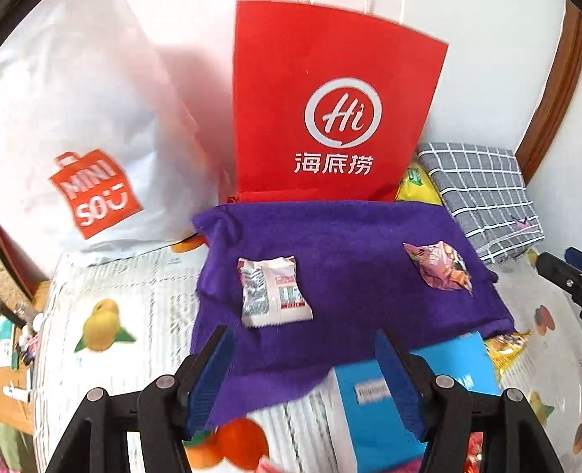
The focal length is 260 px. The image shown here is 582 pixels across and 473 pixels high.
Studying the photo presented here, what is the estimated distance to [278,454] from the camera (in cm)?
15.9

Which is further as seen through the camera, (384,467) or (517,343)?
(517,343)

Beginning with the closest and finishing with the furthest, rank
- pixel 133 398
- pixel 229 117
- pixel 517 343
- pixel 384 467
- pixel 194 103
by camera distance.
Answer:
pixel 133 398 < pixel 384 467 < pixel 517 343 < pixel 194 103 < pixel 229 117

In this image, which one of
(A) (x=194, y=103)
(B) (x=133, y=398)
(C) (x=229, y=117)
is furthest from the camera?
(C) (x=229, y=117)

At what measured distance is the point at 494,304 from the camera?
24.4 centimetres

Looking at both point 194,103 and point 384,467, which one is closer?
point 384,467

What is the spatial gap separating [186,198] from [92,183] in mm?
108

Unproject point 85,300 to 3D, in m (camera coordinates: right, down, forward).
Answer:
(-0.253, 0.069, 0.236)

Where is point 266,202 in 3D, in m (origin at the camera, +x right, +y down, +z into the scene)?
(-0.030, -0.041, 0.319)

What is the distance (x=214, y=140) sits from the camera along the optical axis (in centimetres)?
35.3

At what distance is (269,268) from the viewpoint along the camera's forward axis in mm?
271

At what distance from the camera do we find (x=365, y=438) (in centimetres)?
12.9

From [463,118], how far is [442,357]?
45.5 centimetres

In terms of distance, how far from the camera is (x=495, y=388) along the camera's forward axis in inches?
5.73

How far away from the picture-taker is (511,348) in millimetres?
178

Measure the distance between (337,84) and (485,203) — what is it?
13.91 inches

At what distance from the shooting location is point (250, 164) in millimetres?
281

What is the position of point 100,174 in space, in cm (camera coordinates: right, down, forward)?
(-18.2, -6.4, 19.6)

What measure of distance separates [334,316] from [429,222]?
0.707ft

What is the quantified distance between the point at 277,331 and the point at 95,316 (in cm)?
21.4

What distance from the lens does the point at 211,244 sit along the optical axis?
272mm

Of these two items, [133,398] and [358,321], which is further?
[358,321]

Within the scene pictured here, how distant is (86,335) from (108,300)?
0.05 metres
